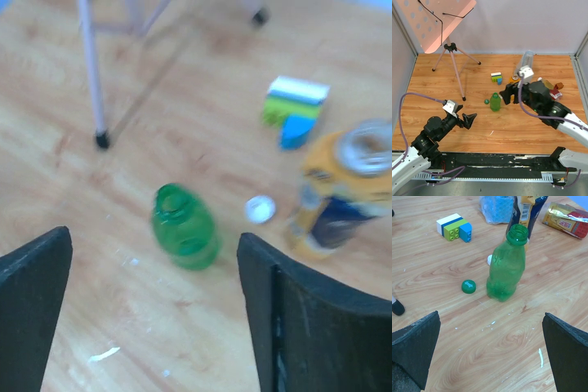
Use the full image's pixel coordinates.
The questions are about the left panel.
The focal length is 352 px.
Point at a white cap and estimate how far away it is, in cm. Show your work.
Location: (260, 209)
Edges: (245, 209), (275, 209)
Apparent span = 275 - 245 = 30 px
Actual span ≈ 3.4 cm
Depth = focal length × actual span / apparent span = 352 × 3.4 / 30 = 39.9 cm
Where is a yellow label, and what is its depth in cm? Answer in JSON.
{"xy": [344, 192], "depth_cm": 24.2}
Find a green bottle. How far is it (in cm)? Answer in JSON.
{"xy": [184, 225], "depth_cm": 28.4}
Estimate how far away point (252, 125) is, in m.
0.465
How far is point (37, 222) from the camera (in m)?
0.470
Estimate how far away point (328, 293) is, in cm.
7.9
